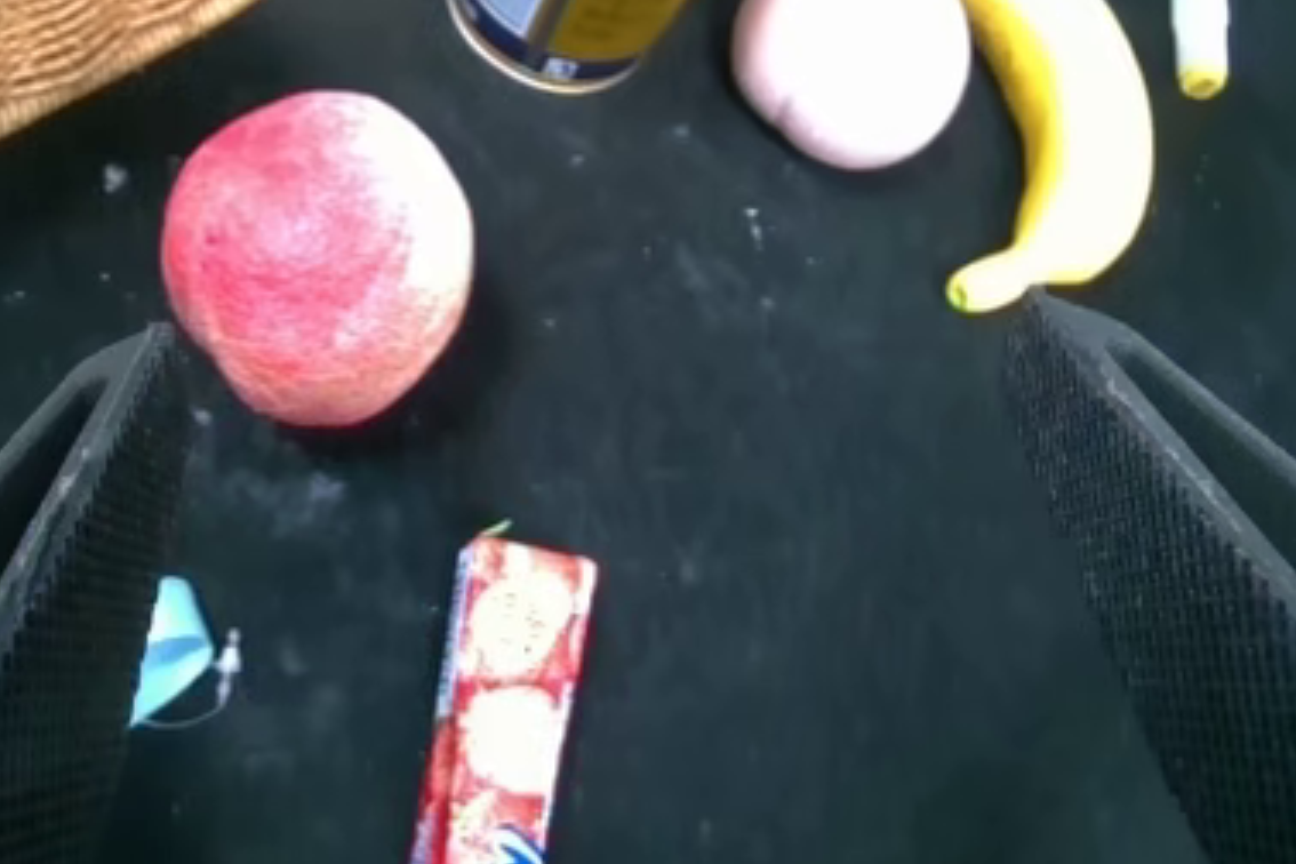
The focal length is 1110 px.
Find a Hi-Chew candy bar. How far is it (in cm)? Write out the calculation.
Pixel: (522, 588)
Endpoints: (430, 761), (555, 784)
Size in pixels = sqrt((555 - 430)**2 + (784 - 761)**2) = 127 px
Actual size ~ 2.7 cm
Distance = focal length * actual size / size in pixels = 1110 * 2.7 / 127 = 23.6 cm
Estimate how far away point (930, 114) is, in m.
0.322
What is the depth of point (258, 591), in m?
0.250
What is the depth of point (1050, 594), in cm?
31.0
